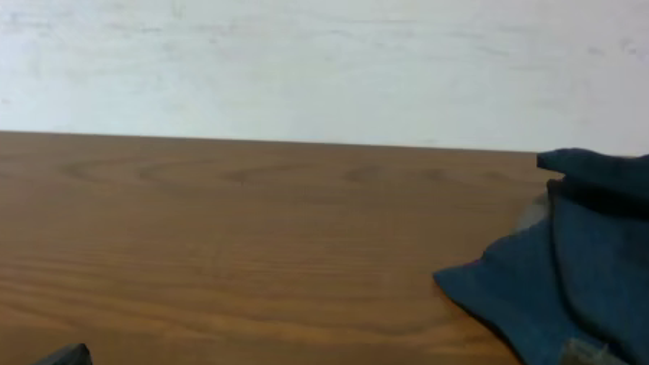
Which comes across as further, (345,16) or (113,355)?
(345,16)

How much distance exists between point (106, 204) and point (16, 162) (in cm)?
17.1

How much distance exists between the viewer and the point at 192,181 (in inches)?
20.57

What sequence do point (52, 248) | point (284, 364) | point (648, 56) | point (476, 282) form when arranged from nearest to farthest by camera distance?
1. point (284, 364)
2. point (476, 282)
3. point (52, 248)
4. point (648, 56)

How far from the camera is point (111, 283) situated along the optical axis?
365 mm

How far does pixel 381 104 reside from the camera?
58.8cm

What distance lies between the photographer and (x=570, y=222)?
374mm

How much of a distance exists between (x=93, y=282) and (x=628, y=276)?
0.405m

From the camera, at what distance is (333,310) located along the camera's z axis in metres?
0.345

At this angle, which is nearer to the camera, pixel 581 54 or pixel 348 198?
pixel 348 198

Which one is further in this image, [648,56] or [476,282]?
[648,56]

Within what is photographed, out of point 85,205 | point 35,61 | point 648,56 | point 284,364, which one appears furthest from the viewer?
point 35,61

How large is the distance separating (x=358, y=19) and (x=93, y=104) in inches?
14.07

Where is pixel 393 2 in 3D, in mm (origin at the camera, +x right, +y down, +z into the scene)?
(77, -201, 536)

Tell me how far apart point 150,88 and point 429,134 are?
35.9cm

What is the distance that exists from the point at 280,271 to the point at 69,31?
0.420 metres

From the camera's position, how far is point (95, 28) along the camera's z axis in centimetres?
56.9

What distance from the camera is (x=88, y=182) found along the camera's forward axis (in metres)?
0.513

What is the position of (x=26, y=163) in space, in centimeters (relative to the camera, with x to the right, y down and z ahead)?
(-35.3, -2.2, 54.9)

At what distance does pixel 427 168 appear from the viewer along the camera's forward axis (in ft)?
1.845

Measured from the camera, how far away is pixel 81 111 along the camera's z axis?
618 mm

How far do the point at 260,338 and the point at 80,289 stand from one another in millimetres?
154

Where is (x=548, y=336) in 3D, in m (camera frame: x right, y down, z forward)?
(0.153, 0.106, 0.314)
